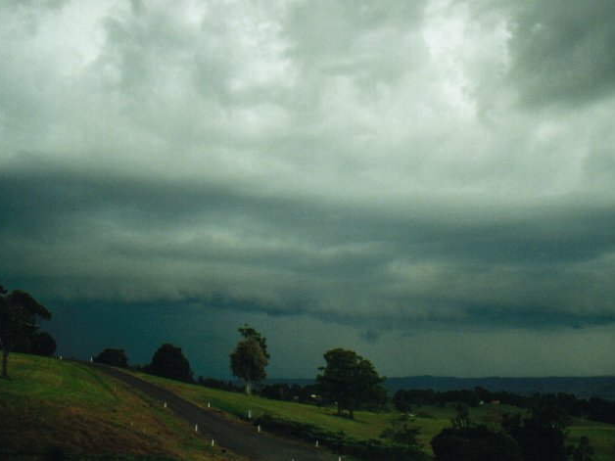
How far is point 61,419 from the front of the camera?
109 feet

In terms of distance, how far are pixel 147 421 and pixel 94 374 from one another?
33.5 meters

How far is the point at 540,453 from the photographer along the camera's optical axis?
50.5 meters

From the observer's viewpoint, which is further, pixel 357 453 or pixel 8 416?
pixel 357 453

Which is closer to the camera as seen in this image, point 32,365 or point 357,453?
point 357,453

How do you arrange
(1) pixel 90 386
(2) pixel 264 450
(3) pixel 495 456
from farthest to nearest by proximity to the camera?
1. (1) pixel 90 386
2. (2) pixel 264 450
3. (3) pixel 495 456

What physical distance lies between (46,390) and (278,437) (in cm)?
2464

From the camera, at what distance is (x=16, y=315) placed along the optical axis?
5041 centimetres

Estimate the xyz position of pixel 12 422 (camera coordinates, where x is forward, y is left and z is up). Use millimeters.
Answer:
(29092, 15772, -10244)

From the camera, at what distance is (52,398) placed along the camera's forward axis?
149 ft

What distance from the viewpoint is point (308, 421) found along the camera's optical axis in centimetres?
7563

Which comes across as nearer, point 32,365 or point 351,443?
point 351,443

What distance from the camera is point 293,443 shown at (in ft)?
187

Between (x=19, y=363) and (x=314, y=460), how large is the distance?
40.5 meters

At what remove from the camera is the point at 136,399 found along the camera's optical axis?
211 ft

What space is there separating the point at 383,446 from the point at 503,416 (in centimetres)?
1314

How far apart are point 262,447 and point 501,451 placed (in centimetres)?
2233

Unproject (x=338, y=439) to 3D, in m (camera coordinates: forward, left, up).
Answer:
(57.12, -3.24, -22.01)

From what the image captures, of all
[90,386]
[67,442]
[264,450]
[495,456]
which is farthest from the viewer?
[90,386]

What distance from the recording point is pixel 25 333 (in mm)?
53886

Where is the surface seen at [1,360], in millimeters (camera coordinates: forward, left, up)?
(63103, 35458, -15070)

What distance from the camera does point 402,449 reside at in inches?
2098

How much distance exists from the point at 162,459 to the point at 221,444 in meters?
21.5
